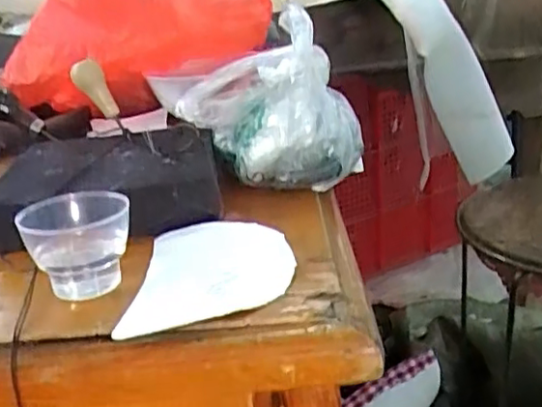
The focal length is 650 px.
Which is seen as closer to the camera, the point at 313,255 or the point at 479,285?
the point at 313,255

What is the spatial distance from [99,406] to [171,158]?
18.2 cm

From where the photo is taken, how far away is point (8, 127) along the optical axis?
0.595 metres

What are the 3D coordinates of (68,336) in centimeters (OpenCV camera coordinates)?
(-9.7, 6.4, 30.8)

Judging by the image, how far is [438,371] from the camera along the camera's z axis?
85.2 centimetres

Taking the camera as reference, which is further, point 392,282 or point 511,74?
point 392,282

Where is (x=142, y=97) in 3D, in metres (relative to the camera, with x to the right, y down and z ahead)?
(-0.130, -0.108, 0.659)

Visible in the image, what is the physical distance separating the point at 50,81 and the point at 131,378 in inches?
16.17

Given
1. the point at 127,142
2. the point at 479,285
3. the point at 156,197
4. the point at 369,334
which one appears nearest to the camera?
the point at 369,334

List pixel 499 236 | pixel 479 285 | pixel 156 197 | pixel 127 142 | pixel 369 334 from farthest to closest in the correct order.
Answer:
pixel 479 285
pixel 499 236
pixel 127 142
pixel 156 197
pixel 369 334

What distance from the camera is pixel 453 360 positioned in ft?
2.945

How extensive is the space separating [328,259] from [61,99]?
40.1 cm

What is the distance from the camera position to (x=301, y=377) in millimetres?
296

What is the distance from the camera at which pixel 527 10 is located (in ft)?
2.965

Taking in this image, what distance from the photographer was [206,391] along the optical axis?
11.80 inches

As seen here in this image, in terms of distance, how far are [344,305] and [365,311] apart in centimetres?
1.1

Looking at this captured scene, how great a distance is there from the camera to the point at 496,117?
0.869 m

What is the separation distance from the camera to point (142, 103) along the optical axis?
0.674m

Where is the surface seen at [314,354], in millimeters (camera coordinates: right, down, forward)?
(20, 68, 291)

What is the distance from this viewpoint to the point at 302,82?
396mm

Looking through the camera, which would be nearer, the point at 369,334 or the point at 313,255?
the point at 369,334

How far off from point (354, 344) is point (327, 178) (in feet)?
0.555
